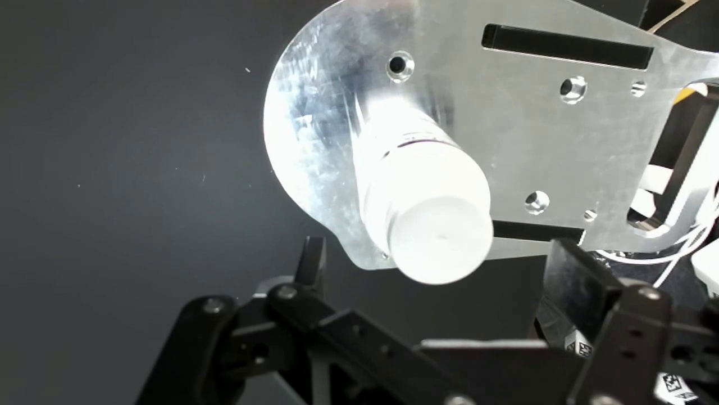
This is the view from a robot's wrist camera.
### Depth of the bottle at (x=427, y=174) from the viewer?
The bottle at (x=427, y=174) sits 0.157 m from the camera.

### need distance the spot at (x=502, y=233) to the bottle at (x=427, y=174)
The distance from the spot at (x=502, y=233) to the bottle at (x=427, y=174) is 0.138 m.

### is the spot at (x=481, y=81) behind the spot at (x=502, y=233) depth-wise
No

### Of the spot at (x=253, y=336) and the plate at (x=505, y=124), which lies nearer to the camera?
Comparing the spot at (x=253, y=336) with the plate at (x=505, y=124), the nearer to the camera is the spot at (x=253, y=336).

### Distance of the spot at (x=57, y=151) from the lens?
The z-distance from the camera to the spot at (x=57, y=151) is 0.249 m.

